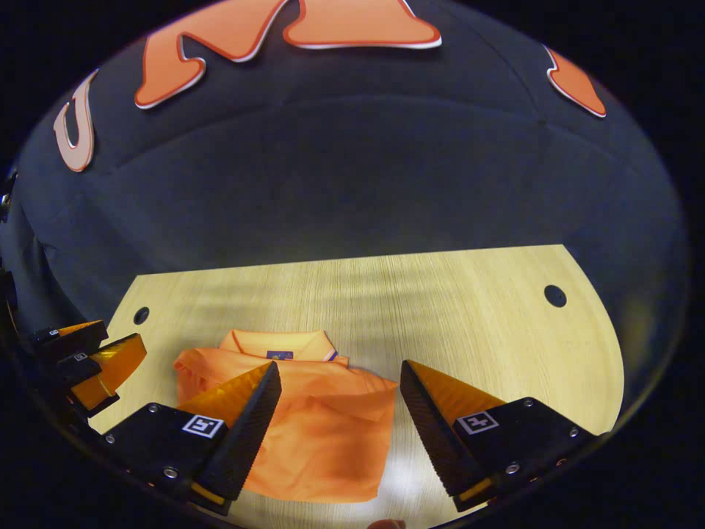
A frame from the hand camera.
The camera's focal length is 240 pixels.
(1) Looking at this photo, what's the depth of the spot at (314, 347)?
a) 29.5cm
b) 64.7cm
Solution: a) 29.5cm
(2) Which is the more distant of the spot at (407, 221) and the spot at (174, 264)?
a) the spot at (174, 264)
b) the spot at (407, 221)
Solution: a) the spot at (174, 264)
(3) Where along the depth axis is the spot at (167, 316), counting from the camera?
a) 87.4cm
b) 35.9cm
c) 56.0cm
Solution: b) 35.9cm
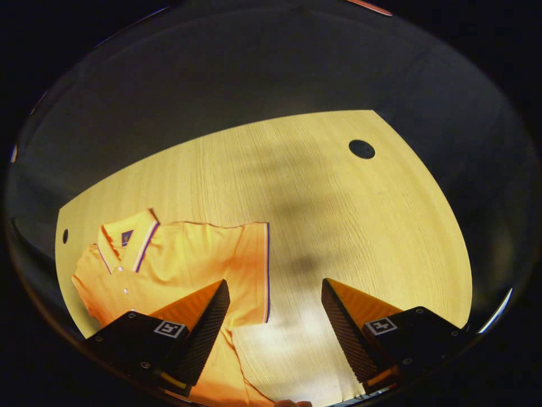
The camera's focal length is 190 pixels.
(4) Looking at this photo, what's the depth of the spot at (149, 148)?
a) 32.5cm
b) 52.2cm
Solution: a) 32.5cm
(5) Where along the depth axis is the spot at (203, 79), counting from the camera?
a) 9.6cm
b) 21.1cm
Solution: b) 21.1cm
